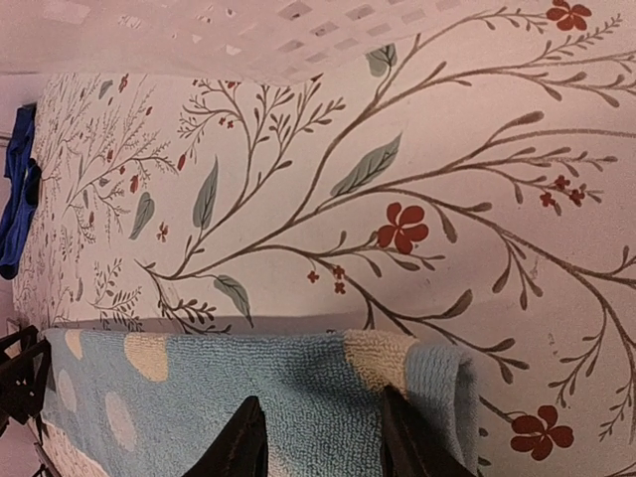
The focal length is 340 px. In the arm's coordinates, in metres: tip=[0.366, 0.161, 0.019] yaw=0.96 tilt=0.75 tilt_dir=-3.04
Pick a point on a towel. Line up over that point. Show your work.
Towel: at (142, 401)
Spot straight below the gripper: (335, 402)
Offset right in the picture ~ -0.127 m
Offset up in the picture ~ -0.034 m
Picture right, in the arm's axes = (cos(yaw), sin(yaw)) = (cos(0.96), sin(0.96)) = (0.574, 0.819)
Picture up, in the arm's axes = (-sin(yaw), cos(yaw)) = (-0.819, 0.574)
Move = offset right * picture right + offset up * picture up = -0.127 * (0.574, 0.819) + (-0.034) * (-0.819, 0.574) = (-0.045, -0.124) m
Target = tip + move = (0.366, 0.161) + (-0.045, -0.124) = (0.321, 0.037) m
Distance to move = sqrt((-0.045)**2 + (-0.124)**2) = 0.132 m
Lined up before moving (within 0.02 m)? 0.132 >= 0.02, so no
